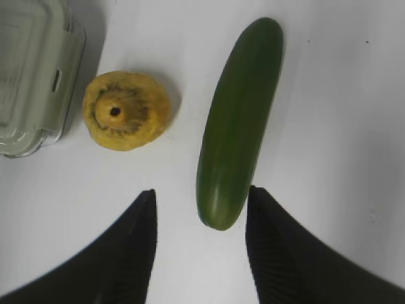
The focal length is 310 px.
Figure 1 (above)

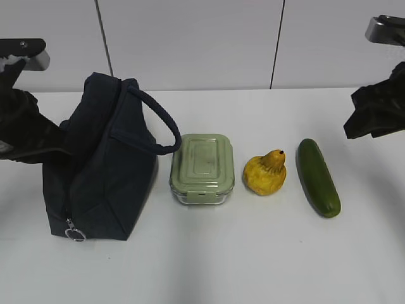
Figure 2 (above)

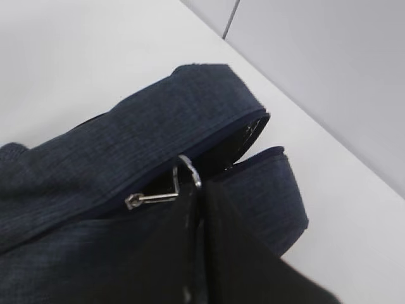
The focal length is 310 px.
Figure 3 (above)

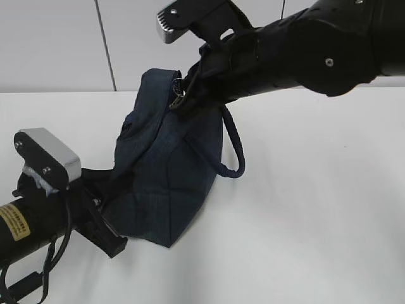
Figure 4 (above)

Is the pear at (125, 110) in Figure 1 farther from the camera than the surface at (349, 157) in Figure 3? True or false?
false
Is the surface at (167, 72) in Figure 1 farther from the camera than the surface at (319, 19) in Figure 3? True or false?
false
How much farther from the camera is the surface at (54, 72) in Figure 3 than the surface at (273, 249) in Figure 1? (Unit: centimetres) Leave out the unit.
36.1
